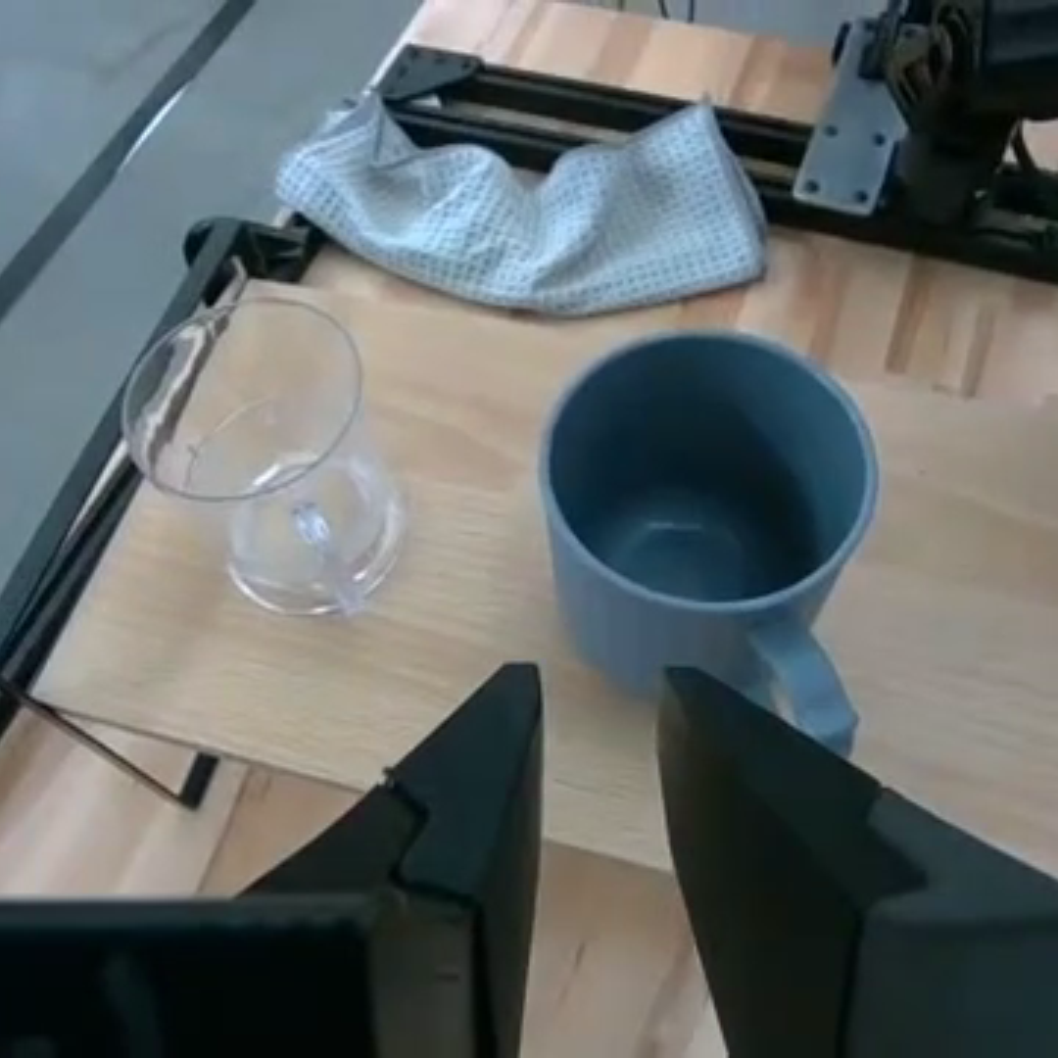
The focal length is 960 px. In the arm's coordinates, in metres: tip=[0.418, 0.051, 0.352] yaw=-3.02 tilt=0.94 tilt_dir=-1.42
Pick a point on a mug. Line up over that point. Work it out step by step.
Mug: at (706, 530)
Spot straight below the gripper: (580, 987)
Offset right in the image ≈ 0.048 m
Offset up in the image ≈ 0.140 m
Image right, in the arm's axes = (cos(yaw), sin(yaw)) = (cos(-3.02), sin(-3.02)) = (-0.993, -0.121)
Image up, in the arm's axes = (-sin(yaw), cos(yaw)) = (0.121, -0.993)
Move = offset right × image right + offset up × image up = 0.048 × (-0.993, -0.121) + 0.140 × (0.121, -0.993) = (-0.031, -0.145) m
Target = tip + move = (0.418, 0.051) + (-0.031, -0.145) = (0.387, -0.094) m
Length of the move = √((-0.031)² + (-0.145)²) = 0.148 m
Lined up before moving (within 0.02 m)? 0.148 ≥ 0.02, so no
